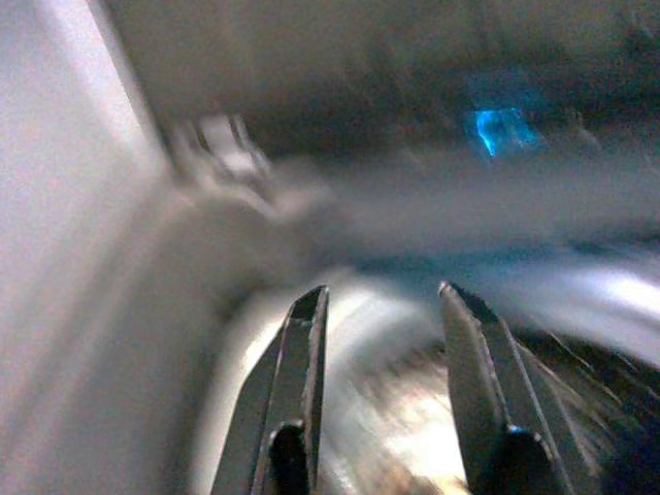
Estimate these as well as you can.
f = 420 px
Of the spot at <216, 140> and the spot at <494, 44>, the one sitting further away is the spot at <216, 140>.
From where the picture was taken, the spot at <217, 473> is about six centimetres away.
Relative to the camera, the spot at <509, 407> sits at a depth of seven centimetres.
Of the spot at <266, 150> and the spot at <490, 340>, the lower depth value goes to the spot at <490, 340>.
